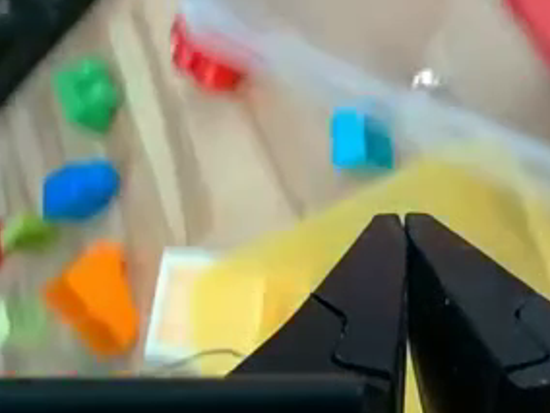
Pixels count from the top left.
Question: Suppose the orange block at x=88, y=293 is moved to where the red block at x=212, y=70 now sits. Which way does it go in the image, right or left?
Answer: right

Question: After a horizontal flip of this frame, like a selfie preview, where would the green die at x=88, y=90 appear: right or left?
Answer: right

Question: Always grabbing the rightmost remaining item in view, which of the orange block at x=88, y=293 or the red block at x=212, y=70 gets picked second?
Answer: the orange block

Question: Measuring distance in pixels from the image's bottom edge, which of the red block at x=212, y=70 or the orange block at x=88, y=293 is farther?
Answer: the red block

